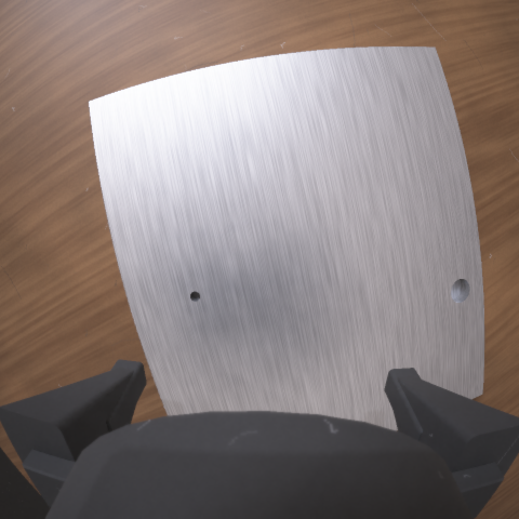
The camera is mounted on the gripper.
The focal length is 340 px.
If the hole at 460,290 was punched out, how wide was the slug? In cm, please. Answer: 1.2
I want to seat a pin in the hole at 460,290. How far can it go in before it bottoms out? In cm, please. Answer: 0.7
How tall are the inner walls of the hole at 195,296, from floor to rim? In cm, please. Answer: 0.7
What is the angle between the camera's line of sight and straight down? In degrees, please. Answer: 8
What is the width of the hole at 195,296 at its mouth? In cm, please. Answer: 0.4
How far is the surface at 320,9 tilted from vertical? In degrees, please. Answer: 90
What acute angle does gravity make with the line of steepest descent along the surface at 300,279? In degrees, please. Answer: 90
